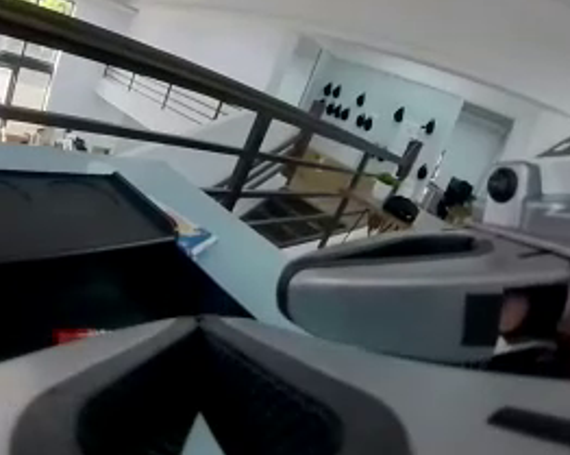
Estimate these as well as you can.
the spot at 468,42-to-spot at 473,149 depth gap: 1.86 m
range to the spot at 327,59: 5.83 m
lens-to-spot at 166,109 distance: 5.24 m
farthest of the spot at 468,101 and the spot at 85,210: the spot at 468,101
